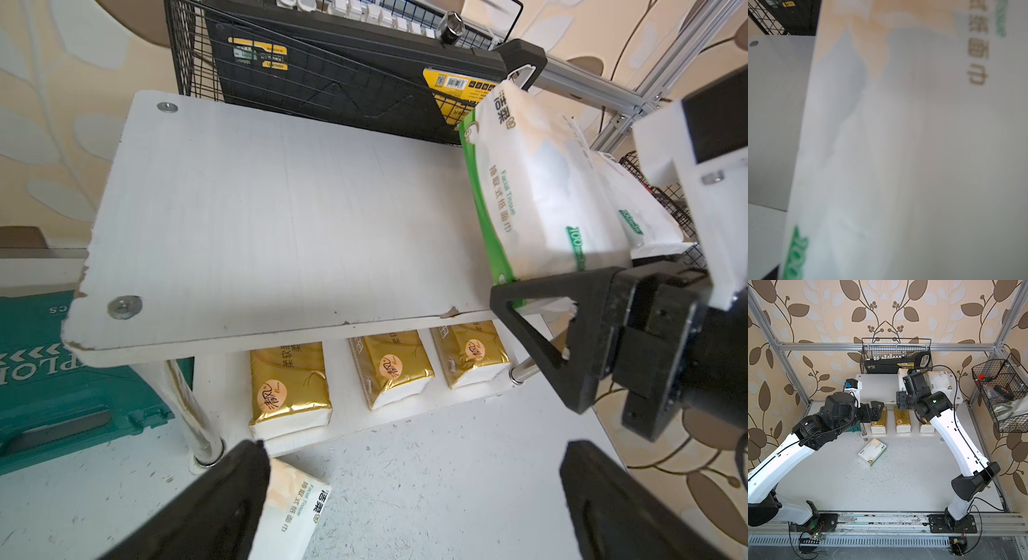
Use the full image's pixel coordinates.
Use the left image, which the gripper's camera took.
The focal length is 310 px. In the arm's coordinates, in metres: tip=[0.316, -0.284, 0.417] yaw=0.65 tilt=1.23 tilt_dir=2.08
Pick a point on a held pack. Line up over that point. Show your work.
Held pack: at (528, 194)
Where the gripper would land: (294, 545)
Offset right in the image ≈ 0.063 m
Offset up in the image ≈ 0.136 m
Image right, in the arm's axes = (cos(yaw), sin(yaw)) = (cos(0.65), sin(0.65)) = (0.796, 0.605)
Image up, in the arm's axes = (-sin(yaw), cos(yaw)) = (-0.605, 0.796)
Move = offset right × image right + offset up × image up = 0.063 × (0.796, 0.605) + 0.136 × (-0.605, 0.796) = (-0.032, 0.146) m
New position = tip + move = (0.316, -0.284) + (-0.032, 0.146) = (0.284, -0.138) m
Length of the move = √((-0.032)² + 0.146²) = 0.149 m
Lined up before the move (within 0.02 m)? 0.149 ≥ 0.02, so no
